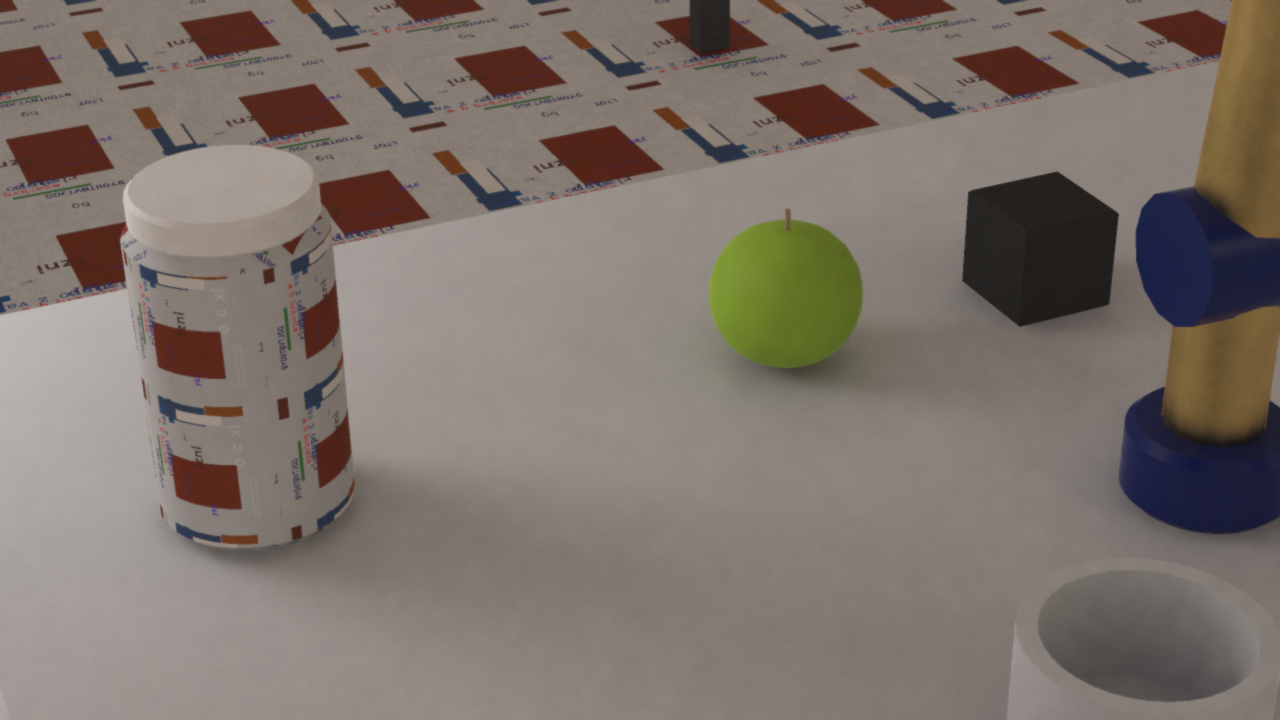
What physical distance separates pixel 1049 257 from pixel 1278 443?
18.0 cm

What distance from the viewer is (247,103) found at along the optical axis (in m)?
2.88

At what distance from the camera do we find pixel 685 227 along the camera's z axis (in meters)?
1.16

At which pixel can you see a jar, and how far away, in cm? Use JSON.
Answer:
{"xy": [239, 345], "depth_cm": 85.2}

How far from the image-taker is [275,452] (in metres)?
0.88

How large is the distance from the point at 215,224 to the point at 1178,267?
37.2cm

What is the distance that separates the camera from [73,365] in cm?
104.1

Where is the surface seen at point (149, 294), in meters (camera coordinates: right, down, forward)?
(-0.188, -0.025, 0.850)

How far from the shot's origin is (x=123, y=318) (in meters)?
1.08

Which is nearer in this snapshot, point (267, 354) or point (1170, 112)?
point (267, 354)

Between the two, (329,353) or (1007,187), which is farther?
(1007,187)

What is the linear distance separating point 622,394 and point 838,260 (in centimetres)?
11.6

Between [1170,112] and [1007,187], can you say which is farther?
[1170,112]

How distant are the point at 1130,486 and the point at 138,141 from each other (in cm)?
205.8

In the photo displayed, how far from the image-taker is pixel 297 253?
2.788 ft

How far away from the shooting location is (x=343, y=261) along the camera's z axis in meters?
1.13

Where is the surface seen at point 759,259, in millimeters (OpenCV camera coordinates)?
(54, -45, 996)

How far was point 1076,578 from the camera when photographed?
2.627 ft
